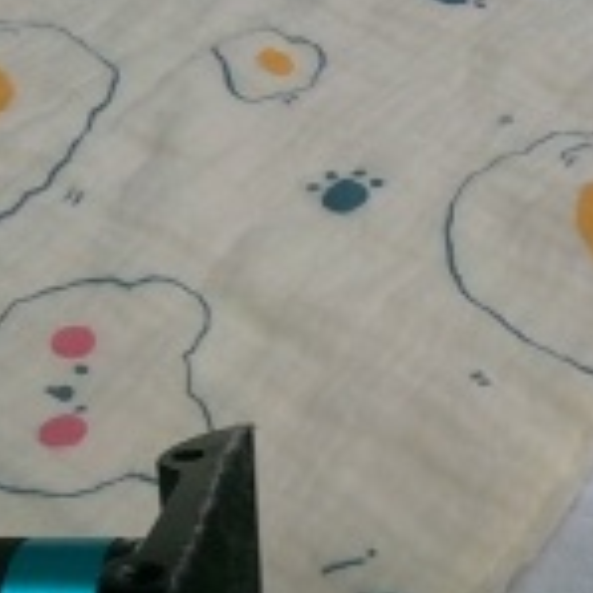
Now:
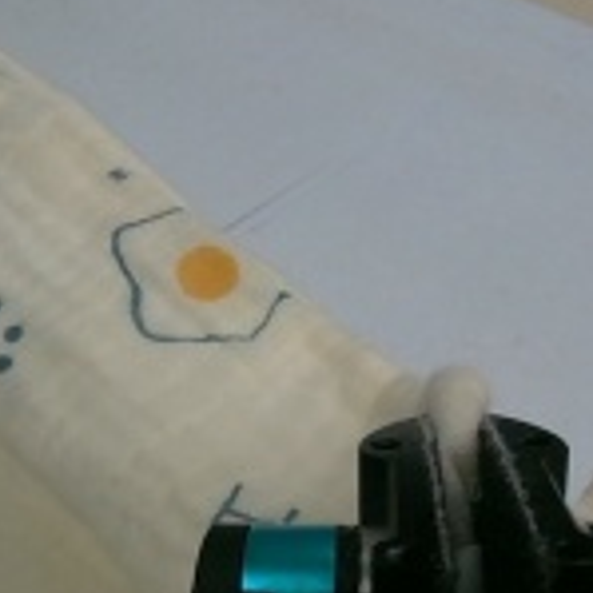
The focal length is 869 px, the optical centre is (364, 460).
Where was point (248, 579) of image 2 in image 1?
on the gripper
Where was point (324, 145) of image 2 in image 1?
out of view
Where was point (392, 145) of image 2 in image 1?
out of view
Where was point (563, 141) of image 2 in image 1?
out of view
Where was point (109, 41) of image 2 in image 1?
out of view
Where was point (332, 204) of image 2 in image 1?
out of view
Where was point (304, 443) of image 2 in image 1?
out of view
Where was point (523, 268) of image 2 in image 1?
out of view
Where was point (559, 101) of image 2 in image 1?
out of view
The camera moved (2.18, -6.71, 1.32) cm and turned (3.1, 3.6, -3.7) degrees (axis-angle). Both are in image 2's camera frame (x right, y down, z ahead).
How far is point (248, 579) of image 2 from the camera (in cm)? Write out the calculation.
Same point in image 1: it moves with the camera, so can't triangulate
Depth by eye ≈ 7.4 cm
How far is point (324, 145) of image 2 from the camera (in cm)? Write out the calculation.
Same point in image 1: out of view, so can't triangulate
Depth by eye ≈ 26.9 cm
